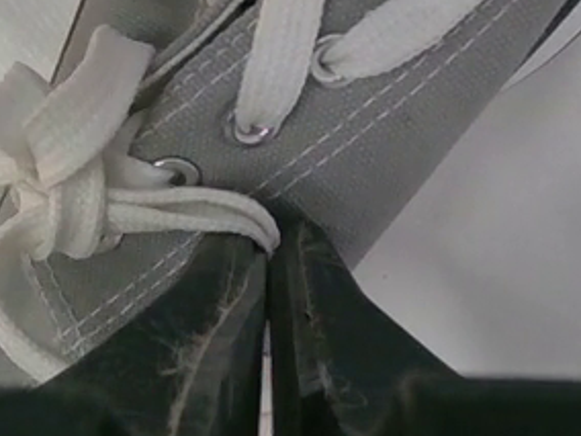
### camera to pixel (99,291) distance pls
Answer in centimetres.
15.3 cm

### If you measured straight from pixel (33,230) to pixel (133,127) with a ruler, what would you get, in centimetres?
2.4 cm

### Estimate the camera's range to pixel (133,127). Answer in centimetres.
14.4 cm

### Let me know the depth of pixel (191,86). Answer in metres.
0.139 m

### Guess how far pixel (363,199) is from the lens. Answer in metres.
0.152 m

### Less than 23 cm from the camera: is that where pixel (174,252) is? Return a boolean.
true

